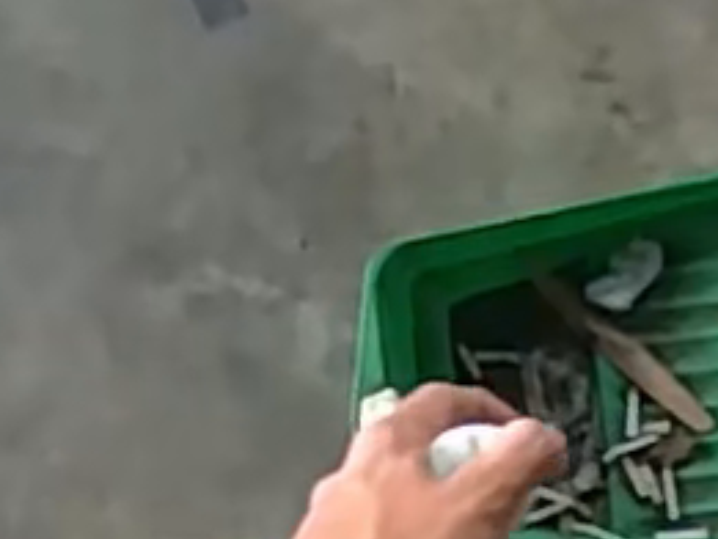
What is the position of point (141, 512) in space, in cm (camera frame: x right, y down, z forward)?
(-15.9, 17.8, 128.3)

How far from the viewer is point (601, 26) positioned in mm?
1238

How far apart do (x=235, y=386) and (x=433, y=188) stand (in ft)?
0.67

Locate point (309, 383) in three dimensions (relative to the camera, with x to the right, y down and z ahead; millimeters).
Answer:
(-36, 84, 1286)

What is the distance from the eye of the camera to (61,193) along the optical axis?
1.28 meters

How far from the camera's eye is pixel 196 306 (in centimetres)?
127.8

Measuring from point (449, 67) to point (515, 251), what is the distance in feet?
0.49

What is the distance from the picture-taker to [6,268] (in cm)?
129.0

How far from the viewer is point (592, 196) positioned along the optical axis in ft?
4.13

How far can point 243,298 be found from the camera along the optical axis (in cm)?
127.9

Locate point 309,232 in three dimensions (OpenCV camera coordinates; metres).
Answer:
(-0.035, -0.026, 1.258)

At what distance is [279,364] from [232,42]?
23.6 cm

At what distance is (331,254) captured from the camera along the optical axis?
126.5cm

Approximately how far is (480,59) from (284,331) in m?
0.24

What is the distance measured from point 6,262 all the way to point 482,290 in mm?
350

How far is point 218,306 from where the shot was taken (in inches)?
50.32

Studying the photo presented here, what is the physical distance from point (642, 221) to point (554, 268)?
69mm

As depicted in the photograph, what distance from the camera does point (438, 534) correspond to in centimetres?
51.0
